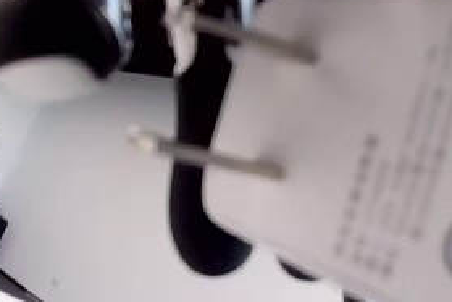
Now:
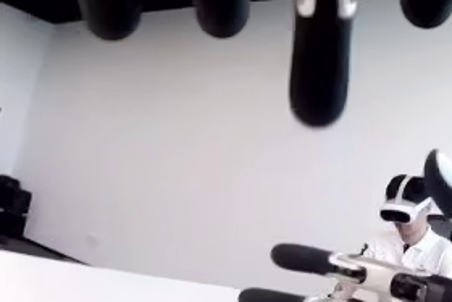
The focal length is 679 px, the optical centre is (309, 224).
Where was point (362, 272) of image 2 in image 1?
out of view
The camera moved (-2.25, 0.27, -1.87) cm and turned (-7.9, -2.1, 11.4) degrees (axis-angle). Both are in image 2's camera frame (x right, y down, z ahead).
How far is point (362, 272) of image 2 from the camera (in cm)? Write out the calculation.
In image 1: out of view, so can't triangulate
Depth by eye ≈ 32.0 cm
